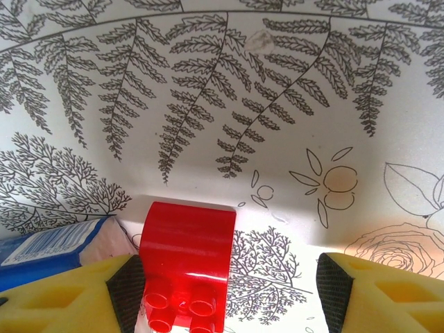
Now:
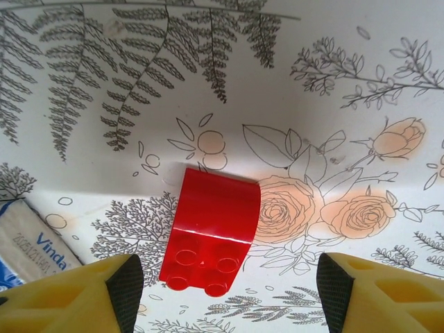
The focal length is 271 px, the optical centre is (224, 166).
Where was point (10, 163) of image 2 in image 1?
[108, 179]
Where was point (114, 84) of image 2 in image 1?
[243, 105]
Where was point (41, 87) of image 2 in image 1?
[160, 103]
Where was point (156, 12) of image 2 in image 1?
[316, 24]
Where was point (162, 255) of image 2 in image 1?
[248, 290]
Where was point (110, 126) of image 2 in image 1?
[226, 151]
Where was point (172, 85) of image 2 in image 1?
[312, 111]
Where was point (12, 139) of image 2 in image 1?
[116, 154]
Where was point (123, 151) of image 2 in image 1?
[233, 179]
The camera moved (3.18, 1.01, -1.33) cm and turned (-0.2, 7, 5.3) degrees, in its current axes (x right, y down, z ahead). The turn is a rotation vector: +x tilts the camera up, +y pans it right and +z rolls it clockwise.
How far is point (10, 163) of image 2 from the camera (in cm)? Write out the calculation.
Same point in image 1: (108, 179)
Lens distortion: small
Corrected for the turn = (108, 179) rotated by (0.2, -7, -5.3) degrees = (68, 192)
Disparity in x = 68 - 10 = 58 px
Pixels from centre = 68 - 224 = -156 px
Depth = (focal length * move right - pixels from centre * move ahead) / disparity = (271 * 3.18 - (-156) * (-1.33)) / 58 = (861.78 - 207.48) / 58 = 654.3 / 58 = 11.3 cm
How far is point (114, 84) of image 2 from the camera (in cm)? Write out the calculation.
Same point in image 1: (243, 105)
Lens distortion: small
Corrected for the turn = (243, 105) rotated by (0.2, -7, -5.3) degrees = (204, 104)
Disparity in x = 204 - 114 = 90 px
Pixels from centre = 204 - 224 = -20 px
Depth = (focal length * move right - pixels from centre * move ahead) / disparity = (271 * 3.18 - (-20) * (-1.33)) / 90 = (861.78 - 26.6) / 90 = 835.18 / 90 = 9.3 cm
